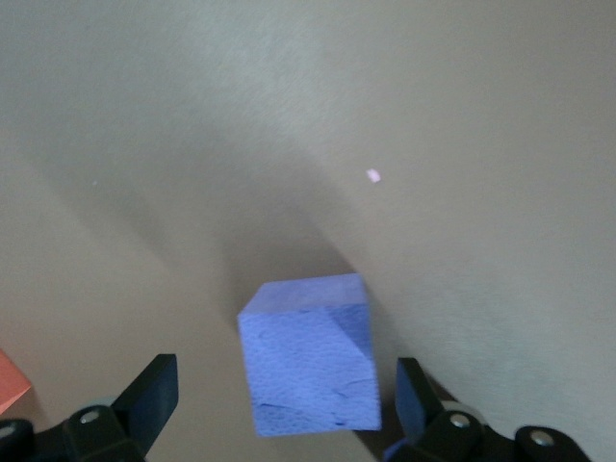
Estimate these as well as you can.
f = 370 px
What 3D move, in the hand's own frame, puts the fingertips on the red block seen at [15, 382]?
left 18.7 cm / down 4.3 cm / forward 7.9 cm
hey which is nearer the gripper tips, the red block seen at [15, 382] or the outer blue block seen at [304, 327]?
the outer blue block
